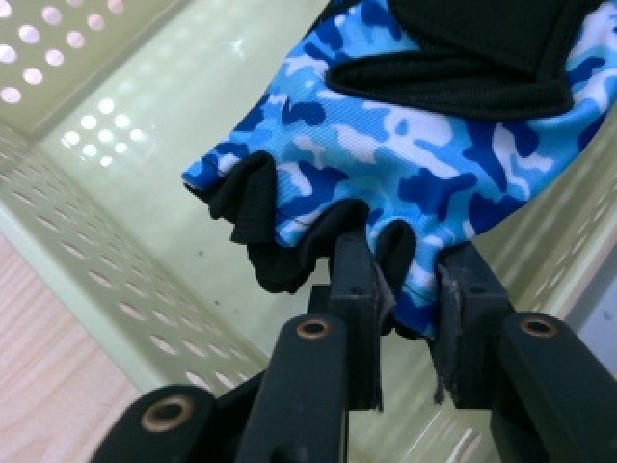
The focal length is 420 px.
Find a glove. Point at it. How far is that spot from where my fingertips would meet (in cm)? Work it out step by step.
Where the fingertips would meet: at (402, 259), depth: about 11.4 cm
Glove: at (436, 103), depth: about 8.5 cm
Forward = object depth - fingertip depth = 8.5 - 11.4 = -2.9 cm
Right of the fingertips: about 0.5 cm
Down from the fingertips: about -3.4 cm
Distance = sqrt(forward^2 + right^2 + down^2) = sqrt((-2.9)^2 + 0.5^2 + (-3.4)^2) = 4.5 cm
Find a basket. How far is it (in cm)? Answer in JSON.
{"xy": [107, 83], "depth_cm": 24.1}
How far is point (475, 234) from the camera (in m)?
0.092
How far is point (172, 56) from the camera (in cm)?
24.4
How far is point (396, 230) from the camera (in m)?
0.090
